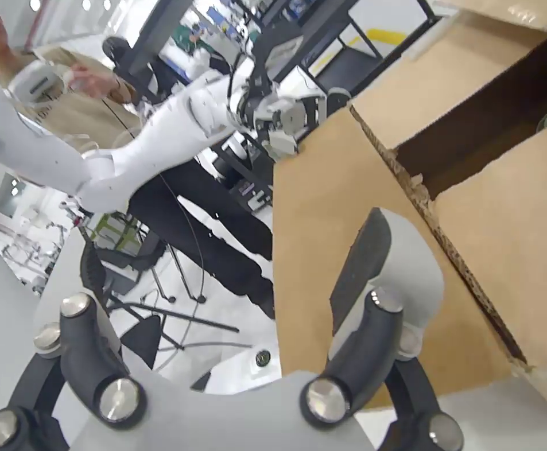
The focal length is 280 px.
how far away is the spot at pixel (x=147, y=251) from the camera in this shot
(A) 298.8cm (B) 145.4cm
B
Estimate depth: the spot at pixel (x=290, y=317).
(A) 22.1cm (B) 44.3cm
A
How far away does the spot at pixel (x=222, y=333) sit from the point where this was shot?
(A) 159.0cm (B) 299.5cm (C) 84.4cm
A
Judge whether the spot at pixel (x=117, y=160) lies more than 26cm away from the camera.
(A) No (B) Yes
B
